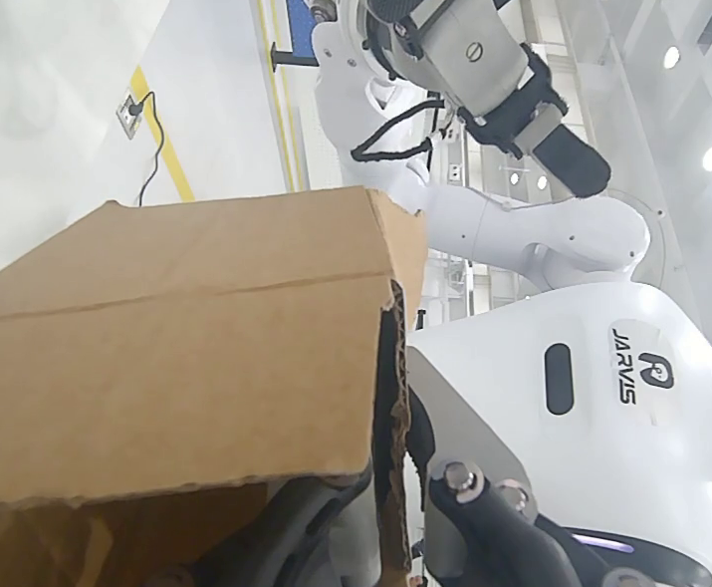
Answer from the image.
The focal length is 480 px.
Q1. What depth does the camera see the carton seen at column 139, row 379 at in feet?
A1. 0.3 feet

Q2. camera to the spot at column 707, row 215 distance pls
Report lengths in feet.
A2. 12.8 feet

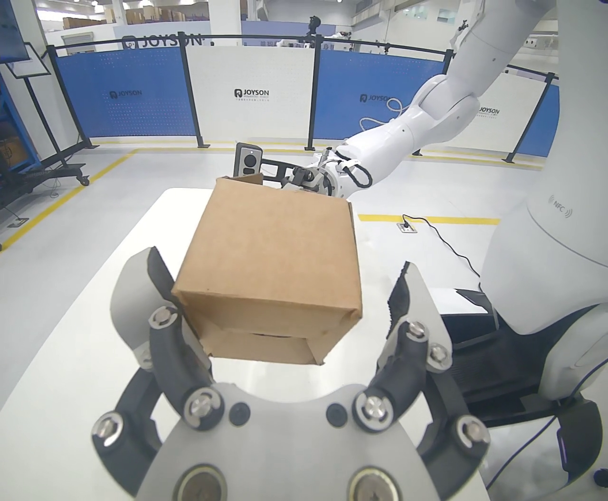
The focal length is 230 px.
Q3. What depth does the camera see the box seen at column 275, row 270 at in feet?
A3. 0.3 feet

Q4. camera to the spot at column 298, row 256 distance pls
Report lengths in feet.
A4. 0.3 feet

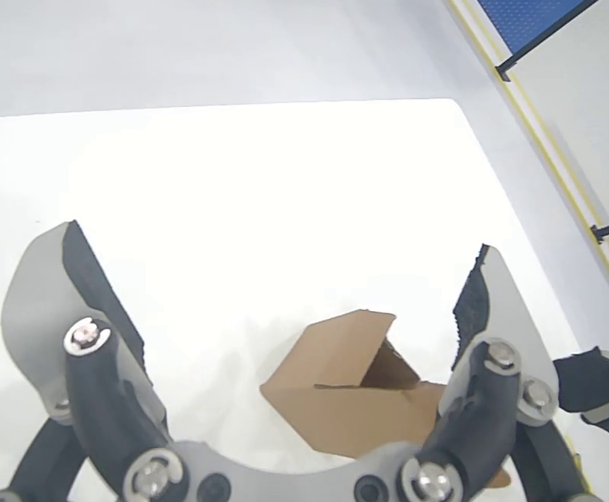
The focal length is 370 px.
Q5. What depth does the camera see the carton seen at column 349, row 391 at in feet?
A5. 0.8 feet

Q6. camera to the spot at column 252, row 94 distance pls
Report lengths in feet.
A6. 4.2 feet

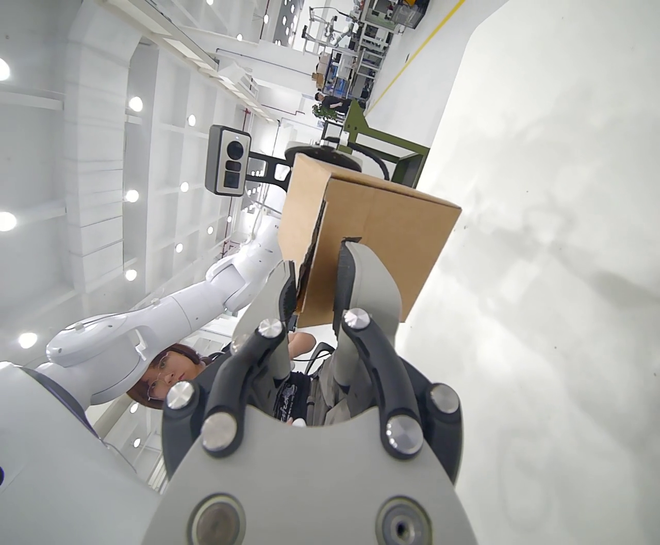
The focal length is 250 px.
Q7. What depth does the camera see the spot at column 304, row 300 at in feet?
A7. 0.5 feet

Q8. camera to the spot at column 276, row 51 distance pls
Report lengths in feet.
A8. 15.1 feet

